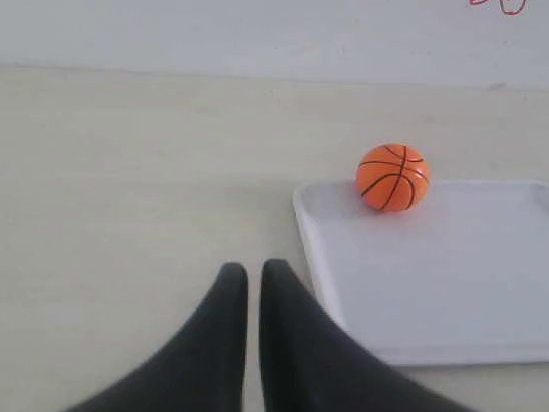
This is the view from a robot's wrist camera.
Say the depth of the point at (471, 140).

approximately 57.1 centimeters

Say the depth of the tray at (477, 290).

approximately 38.0 centimeters

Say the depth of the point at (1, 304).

approximately 33.1 centimeters

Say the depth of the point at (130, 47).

approximately 61.1 centimeters

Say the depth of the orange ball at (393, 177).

approximately 41.2 centimeters

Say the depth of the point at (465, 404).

approximately 30.5 centimeters

